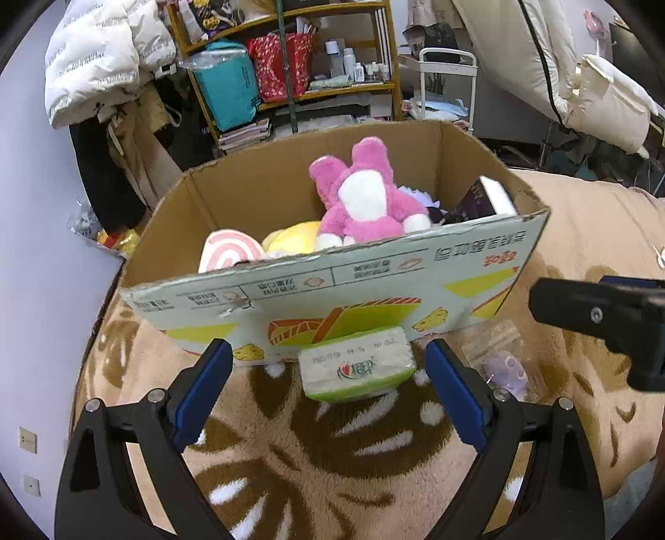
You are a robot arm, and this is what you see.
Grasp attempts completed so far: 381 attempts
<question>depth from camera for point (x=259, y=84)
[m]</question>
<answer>0.673 m.</answer>
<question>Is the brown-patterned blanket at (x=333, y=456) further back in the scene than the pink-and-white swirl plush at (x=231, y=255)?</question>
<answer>no</answer>
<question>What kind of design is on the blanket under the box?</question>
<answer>Large brown flower shapes</answer>
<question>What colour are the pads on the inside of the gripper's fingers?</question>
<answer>The pads are dark blue.</answer>
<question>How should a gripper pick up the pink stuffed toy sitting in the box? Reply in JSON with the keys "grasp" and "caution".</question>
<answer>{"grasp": "close gently around the soft body from above", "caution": "lift it clear of the cardboard edge before moving sideways"}</answer>
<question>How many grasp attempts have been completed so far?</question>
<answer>So far, 381 attempts have been completed.</answer>
